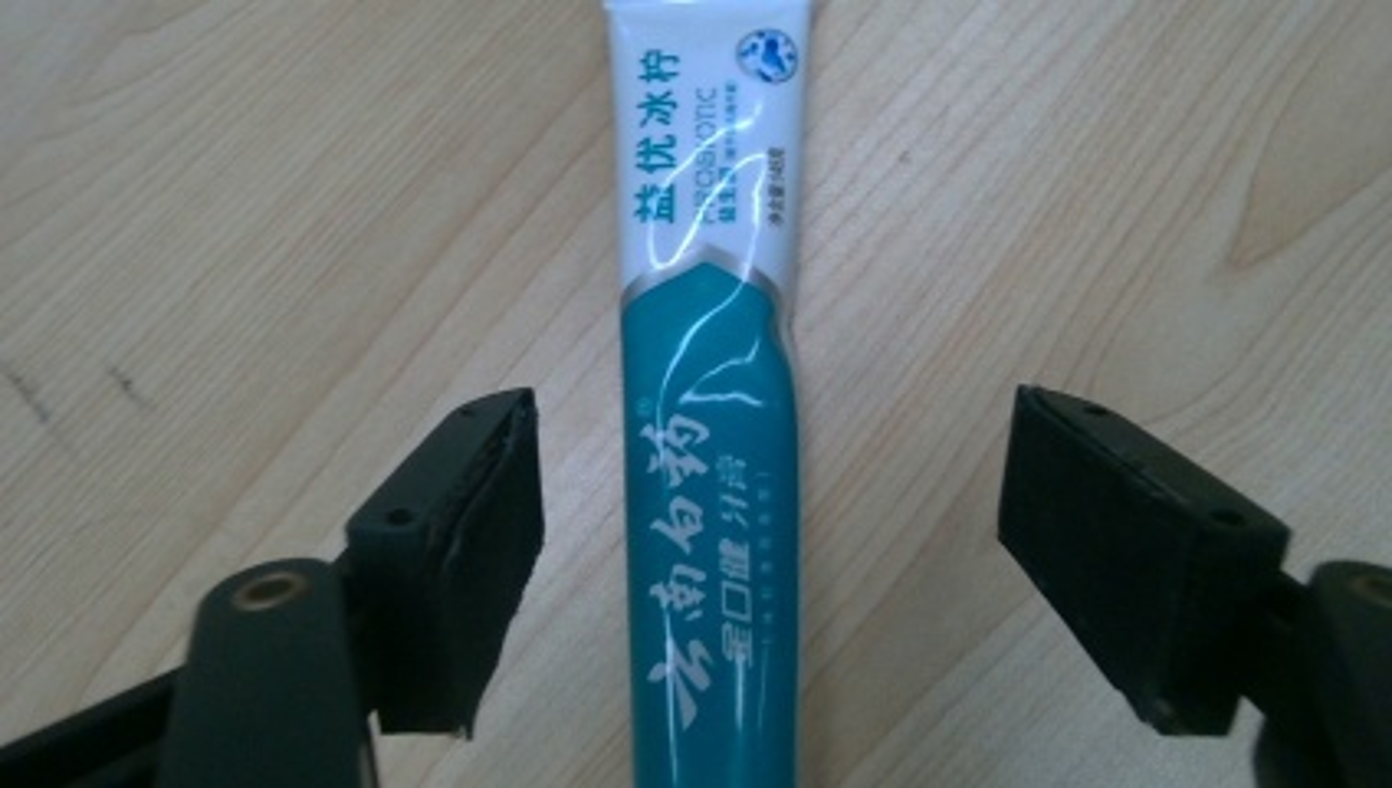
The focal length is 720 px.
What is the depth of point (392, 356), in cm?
16.7
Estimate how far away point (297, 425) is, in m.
0.17
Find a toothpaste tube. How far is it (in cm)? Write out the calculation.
Pixel: (707, 57)
Opposite edges: (625, 393), (792, 393)
Span in pixels = 792 - 625 = 167 px
Real span ≈ 3.2 cm
Depth = focal length * real span / span in pixels = 720 * 3.2 / 167 = 13.8 cm
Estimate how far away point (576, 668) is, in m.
0.16
